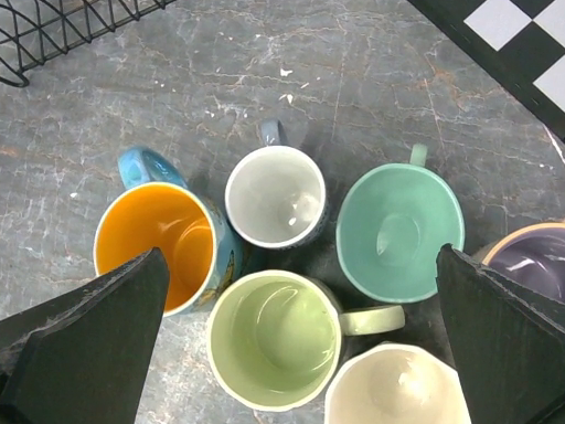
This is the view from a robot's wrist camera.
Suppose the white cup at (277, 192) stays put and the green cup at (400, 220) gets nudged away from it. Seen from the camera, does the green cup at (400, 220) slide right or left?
Right.

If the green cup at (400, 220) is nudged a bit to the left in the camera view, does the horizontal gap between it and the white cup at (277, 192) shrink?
Yes.

